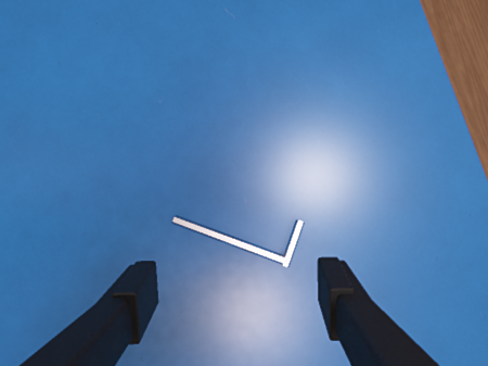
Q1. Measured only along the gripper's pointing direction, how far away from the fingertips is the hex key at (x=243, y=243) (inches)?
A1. 5.2 in

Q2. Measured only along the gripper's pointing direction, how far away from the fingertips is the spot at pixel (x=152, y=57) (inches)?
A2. 6.7 in

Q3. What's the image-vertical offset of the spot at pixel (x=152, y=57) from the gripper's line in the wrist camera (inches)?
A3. 3.8 in up

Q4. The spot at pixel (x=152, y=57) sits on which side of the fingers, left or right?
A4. left

